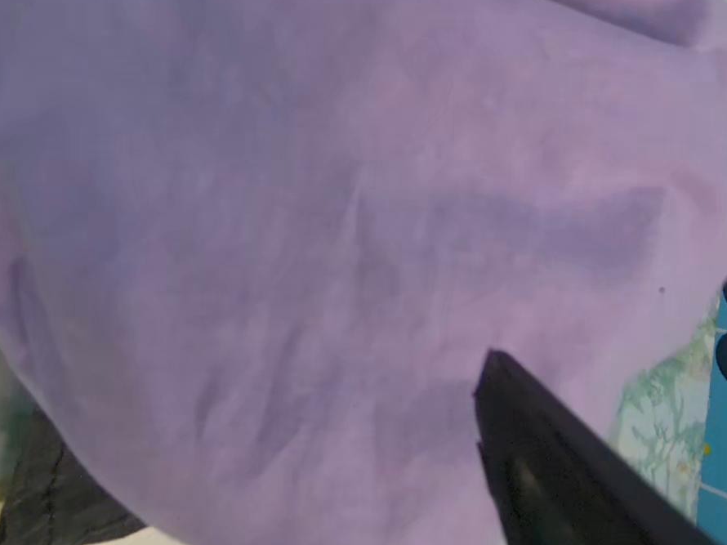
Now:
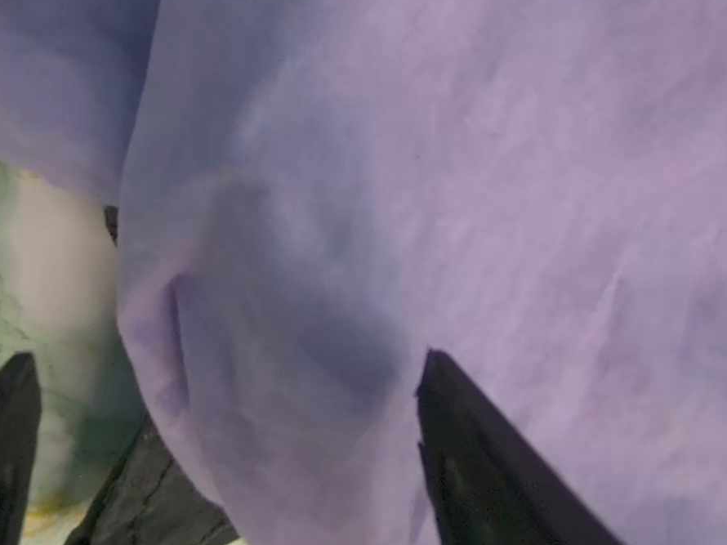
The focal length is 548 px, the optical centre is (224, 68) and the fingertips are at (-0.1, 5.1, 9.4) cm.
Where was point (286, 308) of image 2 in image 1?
[59, 260]
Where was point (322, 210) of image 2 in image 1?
[72, 180]
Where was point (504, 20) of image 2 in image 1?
[194, 10]
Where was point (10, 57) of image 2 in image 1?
out of view
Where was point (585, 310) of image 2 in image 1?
[334, 229]
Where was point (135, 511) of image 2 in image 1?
[44, 479]
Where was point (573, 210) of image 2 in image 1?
[302, 148]
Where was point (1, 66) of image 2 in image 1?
out of view
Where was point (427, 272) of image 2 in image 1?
[181, 216]
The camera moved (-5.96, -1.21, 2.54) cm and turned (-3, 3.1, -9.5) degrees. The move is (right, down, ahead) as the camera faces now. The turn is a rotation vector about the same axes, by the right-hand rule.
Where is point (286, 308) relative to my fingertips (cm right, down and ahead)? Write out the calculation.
In image 1: (59, 260)
Lens distortion: small
Without the rotation = (59, 260) rotated by (3, -3.1, 9.5) degrees = (2, 200)
Disparity in x = 2 - 286 = -284 px
Pixels from centre = 2 - 224 = -222 px
Depth = (focal length * move right - pixels from centre * move ahead) / disparity = (548 * (-5.96) - (-222) * 2.54) / (-284) = (-3266.08 - (-563.88)) / (-284) = -2702.2 / (-284) = 9.5 cm
Right of the camera: about 1.1 cm
Down from the camera: about 3.9 cm
From the fingertips = (right, down, depth) - fingertips = (1.1, 3.9, 9.5) - (-0.1, 5.1, 9.4) = (1.2, -1.2, 0.1) cm
Is that point where the fingertips would close? maybe
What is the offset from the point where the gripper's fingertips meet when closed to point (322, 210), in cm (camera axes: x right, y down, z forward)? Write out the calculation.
In image 1: (72, 180)
Lens distortion: small
Without the rotation = (72, 180) rotated by (3, -3.1, 9.5) degrees = (27, 123)
Disparity in x = 27 - 322 = -295 px
Pixels from centre = 27 - 224 = -197 px
Depth = (focal length * move right - pixels from centre * move ahead) / disparity = (548 * (-5.96) - (-197) * 2.54) / (-295) = (-3266.08 - (-500.38)) / (-295) = -2765.7 / (-295) = 9.4 cm
Right of the camera = (x - centre x) * depth / focal length = (322 - 224) * 9.4 / 548 = 1.7 cm
Down from the camera = (y - centre y) * depth / focal length = (210 - 68) * 9.4 / 548 = 2.4 cm
From the fingertips = (right, down, depth) - fingertips = (1.7, 2.4, 9.4) - (-0.1, 5.1, 9.4) = (1.8, -2.7, 0.0) cm
Is that point where the fingertips would close? no
